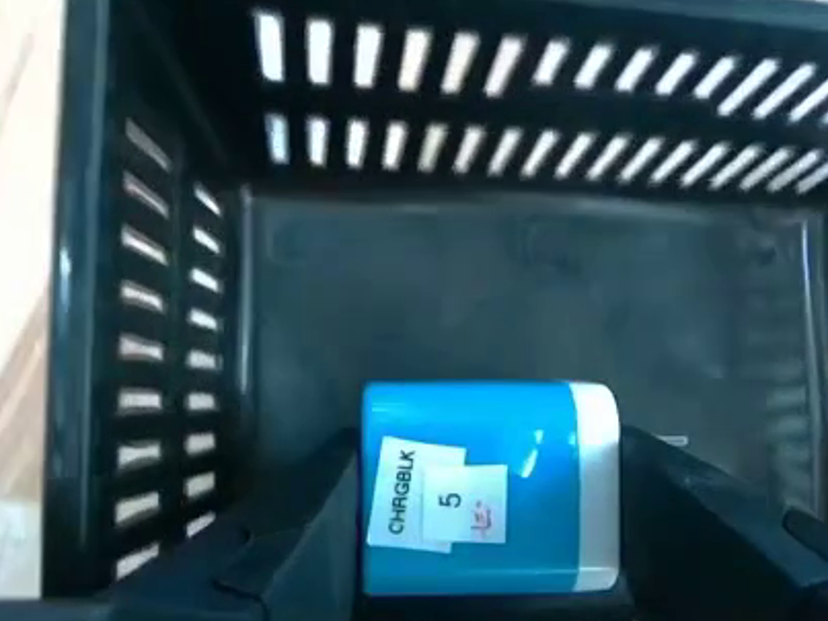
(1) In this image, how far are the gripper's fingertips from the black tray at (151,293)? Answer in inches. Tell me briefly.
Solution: About 2.4 inches straight-line.
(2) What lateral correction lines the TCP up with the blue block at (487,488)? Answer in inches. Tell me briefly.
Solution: Estimate: 0.1 inches to the left.
